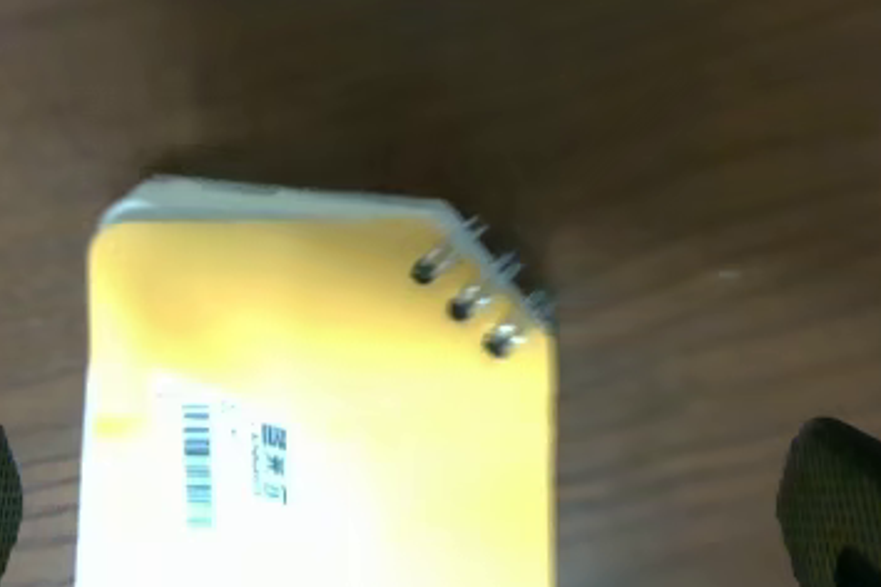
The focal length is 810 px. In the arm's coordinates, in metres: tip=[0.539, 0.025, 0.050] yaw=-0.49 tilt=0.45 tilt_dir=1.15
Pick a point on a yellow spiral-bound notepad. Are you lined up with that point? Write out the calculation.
Yellow spiral-bound notepad: pixel (319, 446)
Where the gripper would land: (401, 409)
Offset right in the image ≈ -0.014 m
Offset up in the image ≈ -0.006 m
Image right, in the arm's axes = (cos(yaw), sin(yaw)) = (cos(-0.49), sin(-0.49)) = (0.882, -0.471)
Image up, in the arm's axes = (-sin(yaw), cos(yaw)) = (0.471, 0.882)
Move = offset right × image right + offset up × image up = -0.014 × (0.882, -0.471) + (-0.006) × (0.471, 0.882) = (-0.015, 0.001) m
Target = tip + move = (0.539, 0.025) + (-0.015, 0.001) = (0.524, 0.026) m
Distance to move = √((-0.015)² + 0.001²) = 0.015 m
Lined up (within 0.02 m)? 0.015 < 0.02, so yes
